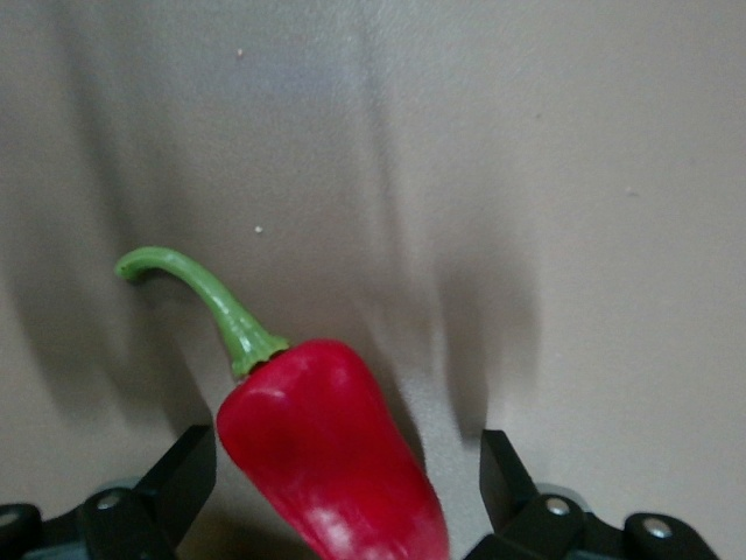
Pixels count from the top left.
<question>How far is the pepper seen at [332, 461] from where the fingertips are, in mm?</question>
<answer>52</answer>
